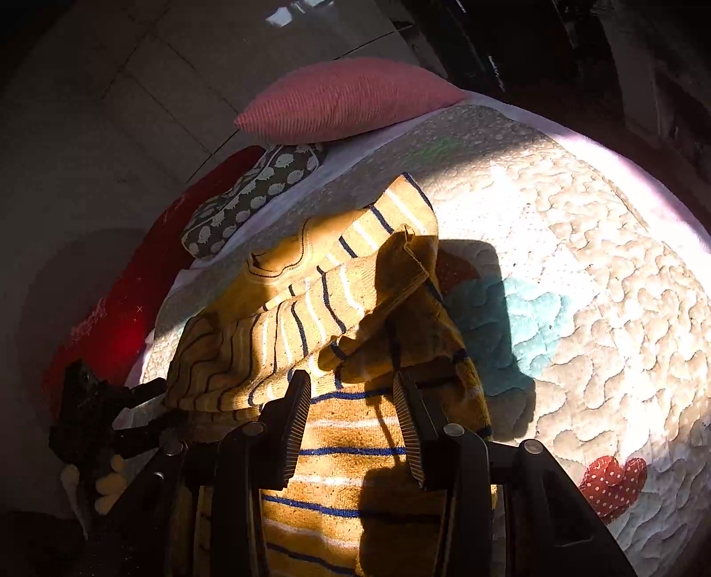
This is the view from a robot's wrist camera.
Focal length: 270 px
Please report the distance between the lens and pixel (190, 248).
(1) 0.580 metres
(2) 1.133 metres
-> 1
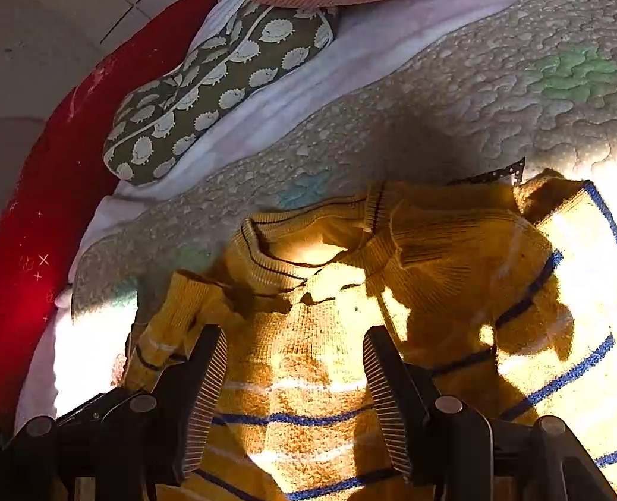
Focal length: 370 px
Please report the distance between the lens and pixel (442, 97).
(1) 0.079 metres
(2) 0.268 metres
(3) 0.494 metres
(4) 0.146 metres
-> 2
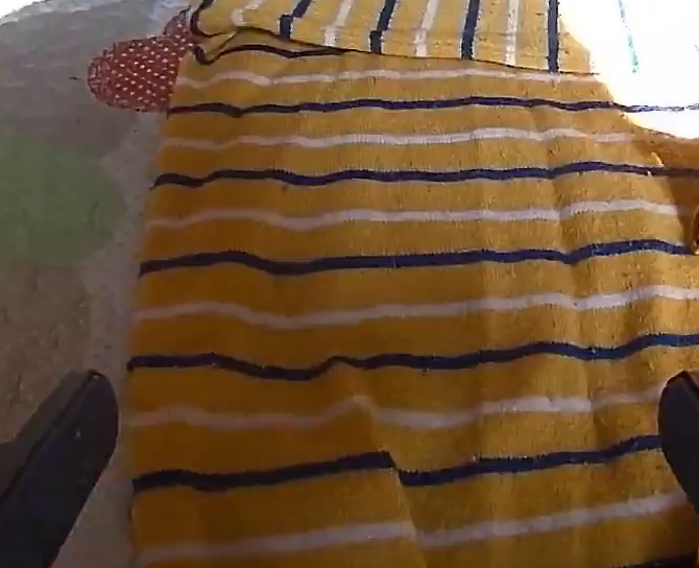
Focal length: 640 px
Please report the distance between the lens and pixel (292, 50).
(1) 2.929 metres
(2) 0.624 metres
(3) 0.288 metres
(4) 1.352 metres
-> 3
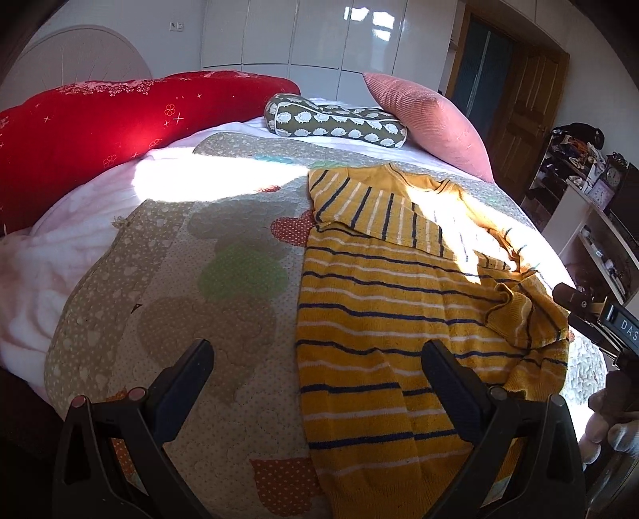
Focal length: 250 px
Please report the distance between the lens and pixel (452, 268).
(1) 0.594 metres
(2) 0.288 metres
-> 2
